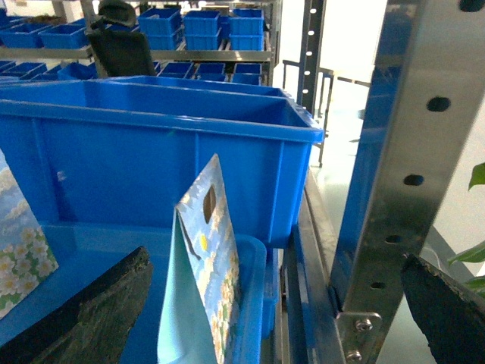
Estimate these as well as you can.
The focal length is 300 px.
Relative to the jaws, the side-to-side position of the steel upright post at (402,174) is 8.7 cm right.
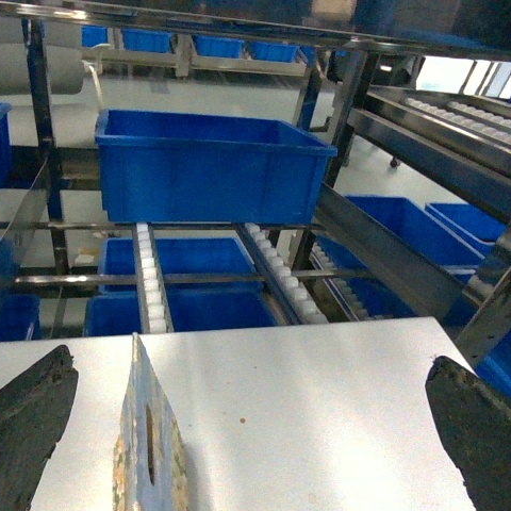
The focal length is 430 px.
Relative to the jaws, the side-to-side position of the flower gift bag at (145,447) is 4.7 cm left.
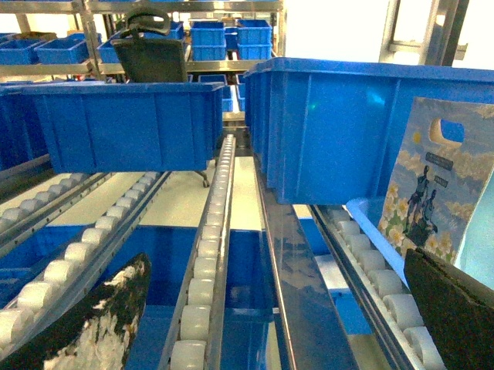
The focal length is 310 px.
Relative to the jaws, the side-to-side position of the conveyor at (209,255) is 5.8 cm left.
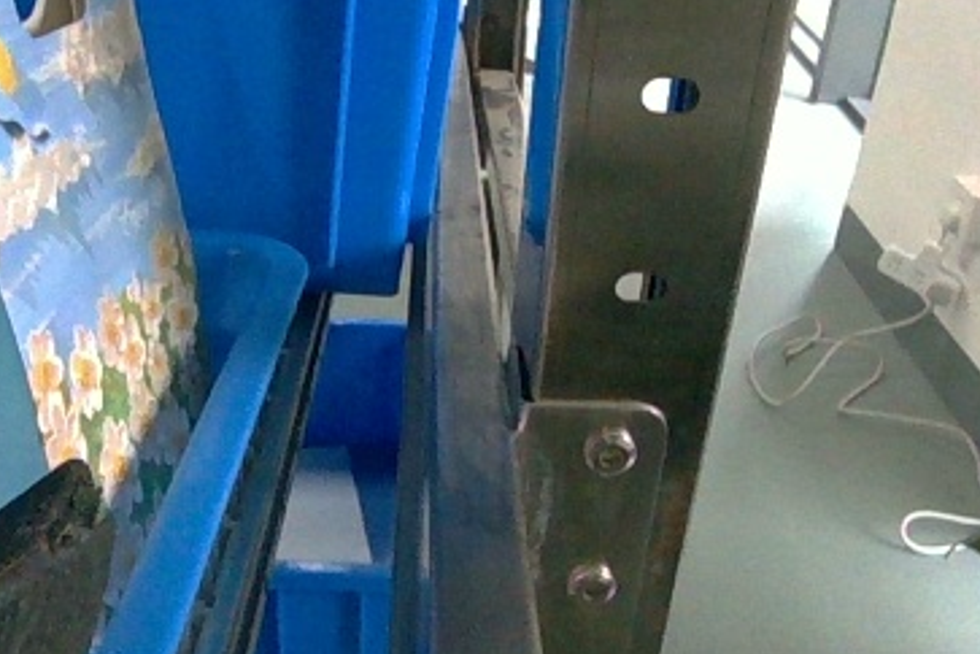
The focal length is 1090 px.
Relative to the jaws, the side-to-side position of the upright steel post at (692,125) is 4.0 cm right.
